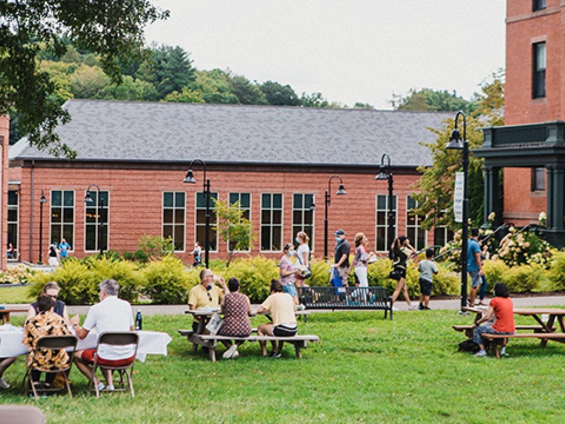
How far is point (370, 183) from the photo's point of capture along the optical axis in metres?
54.7

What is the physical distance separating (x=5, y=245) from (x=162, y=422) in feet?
92.7

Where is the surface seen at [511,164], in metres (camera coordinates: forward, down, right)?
(35.39, -1.87, 9.11)

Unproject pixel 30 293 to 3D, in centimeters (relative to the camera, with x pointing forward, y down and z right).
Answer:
(2355, 216, -666)

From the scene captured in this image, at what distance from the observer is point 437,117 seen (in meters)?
60.0

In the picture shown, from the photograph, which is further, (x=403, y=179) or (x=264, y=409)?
(x=403, y=179)

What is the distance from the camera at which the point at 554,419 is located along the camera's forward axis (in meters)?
10.6

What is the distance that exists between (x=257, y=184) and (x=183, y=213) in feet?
15.6

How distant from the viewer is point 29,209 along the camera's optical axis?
51.2 metres

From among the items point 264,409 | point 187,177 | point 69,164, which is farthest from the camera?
point 69,164

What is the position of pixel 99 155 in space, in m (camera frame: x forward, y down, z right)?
(51.97, -3.28, -10.65)

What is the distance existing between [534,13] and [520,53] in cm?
184

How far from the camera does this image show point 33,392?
39.3 ft

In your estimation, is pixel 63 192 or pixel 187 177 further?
pixel 63 192

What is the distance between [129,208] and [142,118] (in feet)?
23.1

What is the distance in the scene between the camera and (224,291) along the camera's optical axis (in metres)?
16.3

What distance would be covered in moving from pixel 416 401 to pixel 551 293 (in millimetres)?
16690

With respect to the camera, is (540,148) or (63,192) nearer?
(540,148)

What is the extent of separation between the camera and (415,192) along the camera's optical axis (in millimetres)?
53301

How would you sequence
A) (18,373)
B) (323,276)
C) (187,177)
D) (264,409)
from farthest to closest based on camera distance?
(187,177) → (323,276) → (18,373) → (264,409)

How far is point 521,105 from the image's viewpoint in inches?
1607

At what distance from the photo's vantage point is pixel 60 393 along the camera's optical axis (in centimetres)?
1213

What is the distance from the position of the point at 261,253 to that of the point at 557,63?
21.8 m
